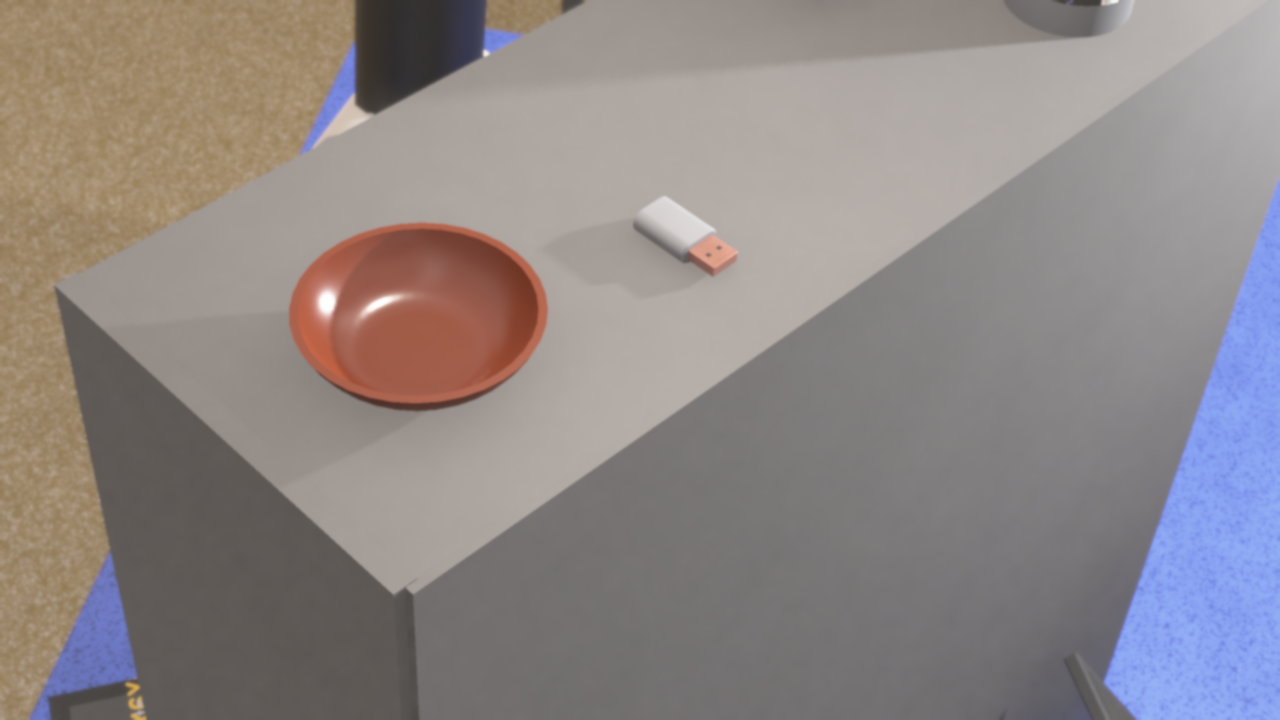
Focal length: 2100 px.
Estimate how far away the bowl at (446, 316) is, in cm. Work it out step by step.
Real size ~ 8.1 cm
Endpoints: (289, 316), (546, 316)
Size in the image = 546 - 289 = 257 px
Distance from the camera = focal length * real size / size in the image = 2100 * 8.1 / 257 = 66.2 cm
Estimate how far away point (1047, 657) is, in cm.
114.1
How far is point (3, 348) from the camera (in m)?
2.716
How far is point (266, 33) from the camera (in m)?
3.206
